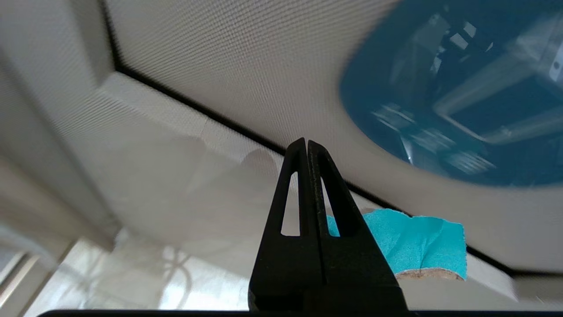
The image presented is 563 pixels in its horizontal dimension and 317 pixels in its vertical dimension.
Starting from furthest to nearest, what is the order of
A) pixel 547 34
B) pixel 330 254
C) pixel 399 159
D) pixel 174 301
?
1. pixel 174 301
2. pixel 399 159
3. pixel 330 254
4. pixel 547 34

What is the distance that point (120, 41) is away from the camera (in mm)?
98

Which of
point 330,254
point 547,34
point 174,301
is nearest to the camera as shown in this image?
point 547,34

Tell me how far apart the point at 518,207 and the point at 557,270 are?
85mm

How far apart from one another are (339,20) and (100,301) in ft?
2.18

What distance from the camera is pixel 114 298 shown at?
1.796ft

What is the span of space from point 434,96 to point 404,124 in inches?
0.62

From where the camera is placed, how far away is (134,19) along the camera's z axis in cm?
8.6

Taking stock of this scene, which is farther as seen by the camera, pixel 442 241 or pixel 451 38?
pixel 442 241

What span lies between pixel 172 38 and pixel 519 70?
93mm

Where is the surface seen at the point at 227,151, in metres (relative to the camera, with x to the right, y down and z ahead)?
(-0.026, -0.005, 0.140)

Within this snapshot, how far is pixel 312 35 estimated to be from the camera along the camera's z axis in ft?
0.23

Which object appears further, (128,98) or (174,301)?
(174,301)

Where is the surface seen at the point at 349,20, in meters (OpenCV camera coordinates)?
(0.016, -0.032, 0.064)

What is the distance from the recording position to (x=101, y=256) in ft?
1.85

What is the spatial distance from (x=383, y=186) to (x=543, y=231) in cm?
7.4

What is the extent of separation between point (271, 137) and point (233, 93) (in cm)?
2.9

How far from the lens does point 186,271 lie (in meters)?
0.60

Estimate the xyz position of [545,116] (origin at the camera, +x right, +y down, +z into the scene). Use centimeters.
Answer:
(6.8, -1.1, 7.3)

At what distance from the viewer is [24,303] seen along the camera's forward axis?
1.523 feet

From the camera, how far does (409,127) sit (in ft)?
0.30

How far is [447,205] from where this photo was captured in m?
0.14

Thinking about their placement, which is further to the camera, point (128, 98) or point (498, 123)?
point (128, 98)
